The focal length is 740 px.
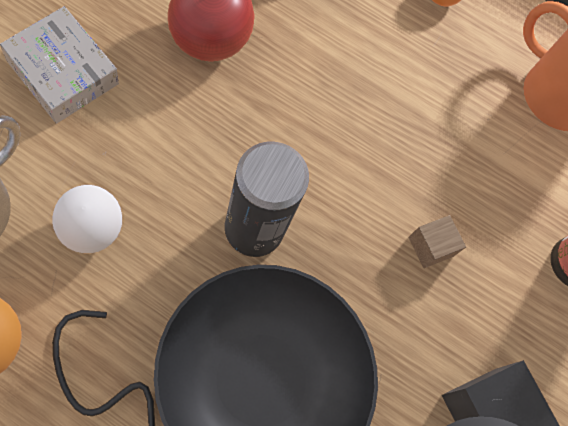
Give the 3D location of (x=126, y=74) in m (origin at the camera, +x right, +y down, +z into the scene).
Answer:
(-0.149, -0.131, 0.684)

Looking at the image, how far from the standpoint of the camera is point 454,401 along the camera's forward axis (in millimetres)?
609

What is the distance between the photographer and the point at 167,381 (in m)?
0.570

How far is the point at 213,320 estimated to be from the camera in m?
0.607

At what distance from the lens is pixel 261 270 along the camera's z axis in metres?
0.599

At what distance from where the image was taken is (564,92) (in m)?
0.683

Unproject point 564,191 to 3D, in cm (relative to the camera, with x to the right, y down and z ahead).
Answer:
(26.3, -2.1, 70.9)

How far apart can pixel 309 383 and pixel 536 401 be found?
17.5 cm

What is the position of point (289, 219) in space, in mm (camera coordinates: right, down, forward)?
(4, 5, 566)

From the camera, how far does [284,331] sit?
623mm

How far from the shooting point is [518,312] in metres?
0.663

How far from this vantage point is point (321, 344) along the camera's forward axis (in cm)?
61.7

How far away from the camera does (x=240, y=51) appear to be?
71.0 centimetres
